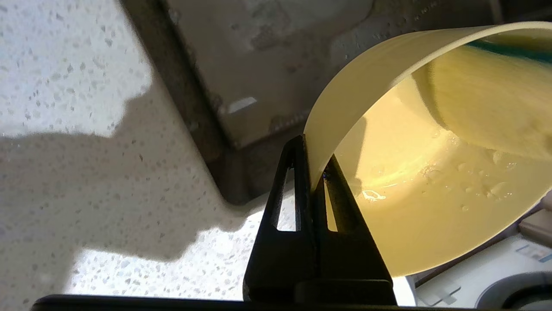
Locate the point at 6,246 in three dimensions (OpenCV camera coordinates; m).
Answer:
(-0.171, 0.054, 0.176)

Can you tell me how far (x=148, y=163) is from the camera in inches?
7.26

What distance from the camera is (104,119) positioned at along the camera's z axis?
0.577 feet

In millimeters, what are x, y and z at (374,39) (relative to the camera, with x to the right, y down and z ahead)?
(150, -188, 428)

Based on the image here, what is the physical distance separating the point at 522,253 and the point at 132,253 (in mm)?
1454

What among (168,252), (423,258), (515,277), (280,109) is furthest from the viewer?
(515,277)

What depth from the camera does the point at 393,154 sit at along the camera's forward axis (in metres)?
0.16

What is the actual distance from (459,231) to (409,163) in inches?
1.75

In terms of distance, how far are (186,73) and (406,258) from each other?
0.32m

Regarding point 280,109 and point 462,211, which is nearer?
point 462,211

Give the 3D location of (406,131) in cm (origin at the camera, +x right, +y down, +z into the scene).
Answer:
(7.3, -1.7, 15.9)

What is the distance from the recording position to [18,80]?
16.4 centimetres

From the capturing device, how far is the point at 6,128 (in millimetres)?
166

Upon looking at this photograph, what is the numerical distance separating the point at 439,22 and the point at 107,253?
1.760ft

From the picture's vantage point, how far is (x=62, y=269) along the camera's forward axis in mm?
183

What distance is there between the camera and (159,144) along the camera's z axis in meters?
0.18

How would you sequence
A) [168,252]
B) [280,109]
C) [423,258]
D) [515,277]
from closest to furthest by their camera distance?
[423,258]
[168,252]
[280,109]
[515,277]

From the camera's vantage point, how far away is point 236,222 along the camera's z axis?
7.98 inches

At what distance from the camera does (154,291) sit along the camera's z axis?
197mm

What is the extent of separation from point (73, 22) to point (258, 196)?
161mm

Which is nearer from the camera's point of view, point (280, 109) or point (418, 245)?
point (418, 245)

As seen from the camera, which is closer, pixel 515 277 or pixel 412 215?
pixel 412 215
